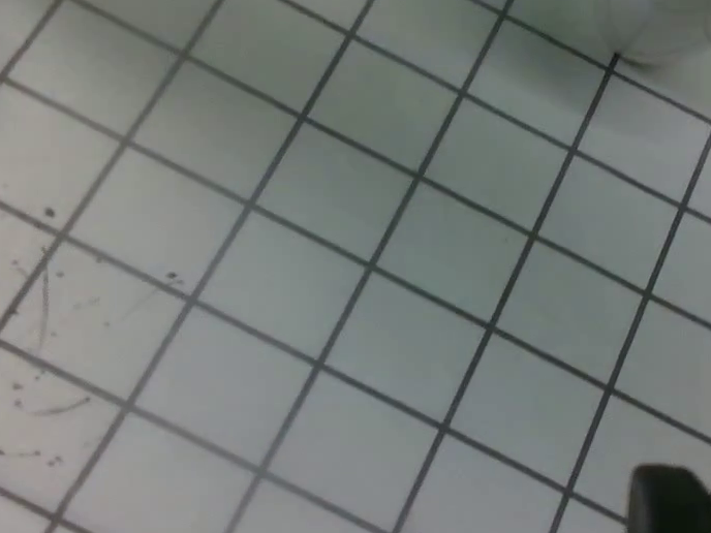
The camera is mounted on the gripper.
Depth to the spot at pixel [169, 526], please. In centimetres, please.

30.3

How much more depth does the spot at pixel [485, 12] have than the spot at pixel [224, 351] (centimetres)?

5.0

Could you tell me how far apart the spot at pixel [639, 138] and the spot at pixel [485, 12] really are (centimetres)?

7.9

